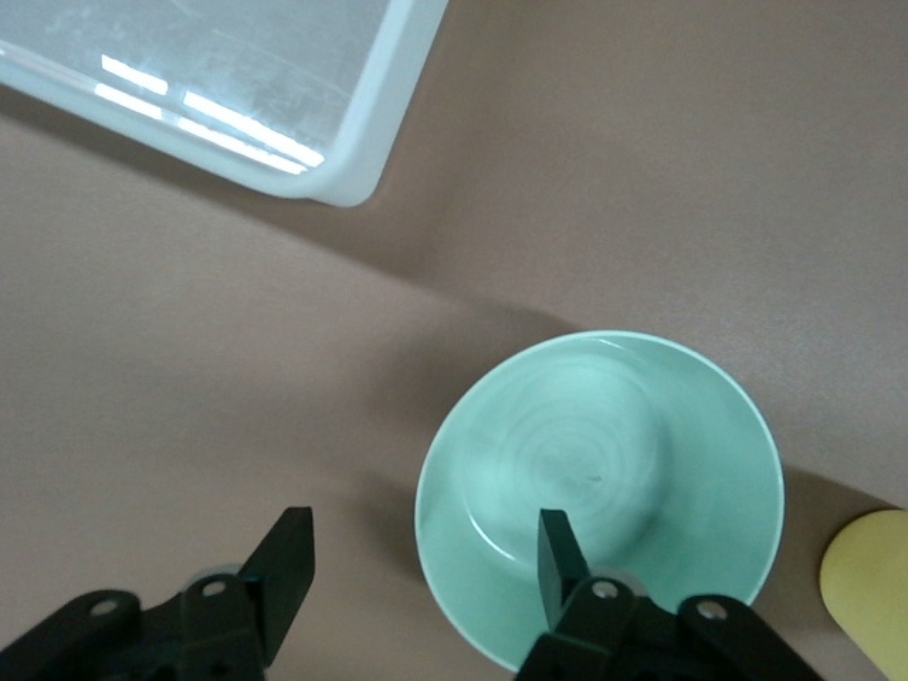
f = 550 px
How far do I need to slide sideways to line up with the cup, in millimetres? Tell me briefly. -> 73 millimeters to the right to line up with the cup.
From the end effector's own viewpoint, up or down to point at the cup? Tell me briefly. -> Move up in the image.
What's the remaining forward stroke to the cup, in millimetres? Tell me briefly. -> 58 millimeters ahead.
